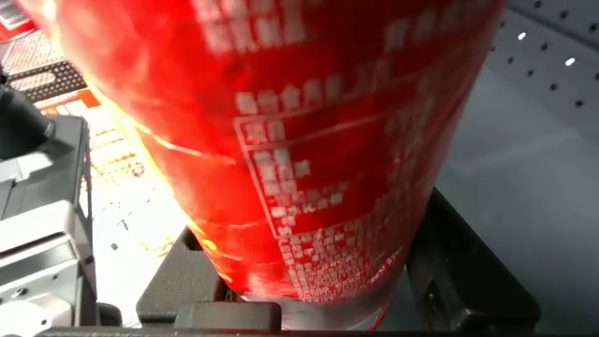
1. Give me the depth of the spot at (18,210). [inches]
Estimated at 15.6 inches.
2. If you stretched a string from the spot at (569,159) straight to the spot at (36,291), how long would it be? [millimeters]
The distance is about 556 millimeters.
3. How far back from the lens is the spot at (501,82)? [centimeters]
31.6 centimeters.
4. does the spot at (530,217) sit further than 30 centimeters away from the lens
No
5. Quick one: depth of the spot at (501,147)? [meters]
I'd estimate 0.270 meters.
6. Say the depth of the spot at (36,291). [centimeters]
Depth: 34.4 centimeters.
